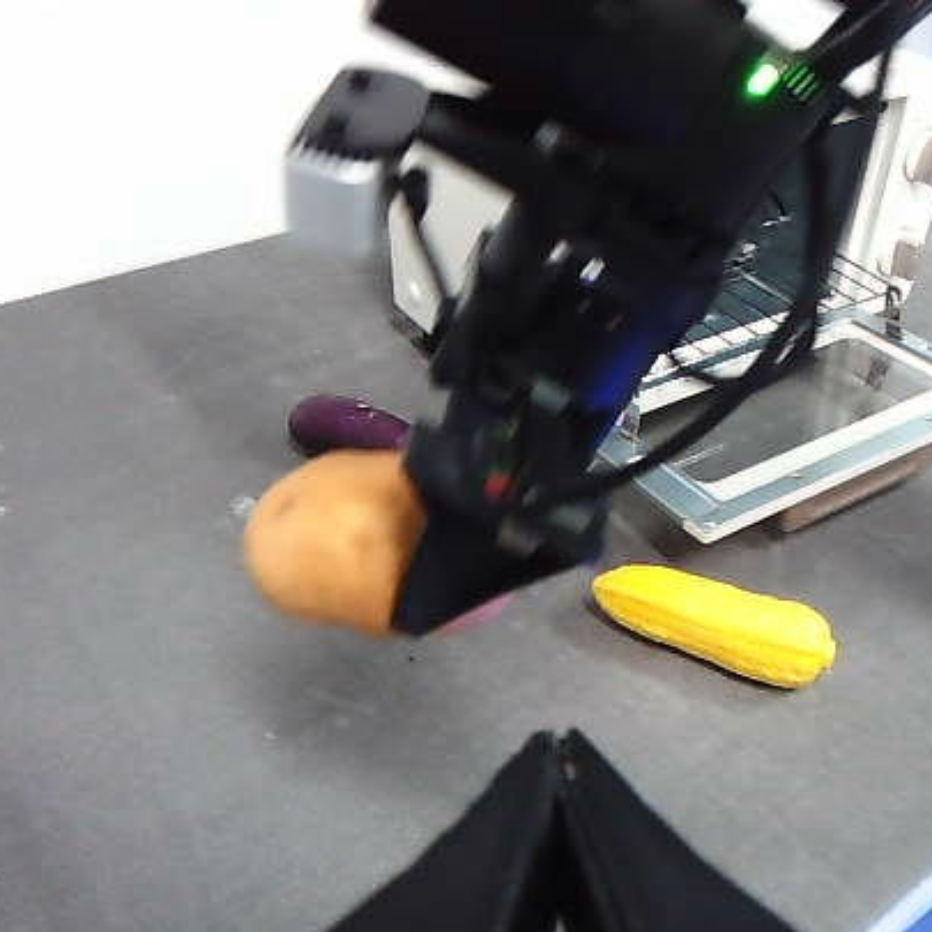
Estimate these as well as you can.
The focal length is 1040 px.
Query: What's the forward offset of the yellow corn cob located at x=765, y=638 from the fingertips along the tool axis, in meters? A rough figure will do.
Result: 0.39 meters
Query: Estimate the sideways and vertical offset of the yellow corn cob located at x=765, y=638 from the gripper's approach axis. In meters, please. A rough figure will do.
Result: 0.11 meters right, then 0.16 meters down
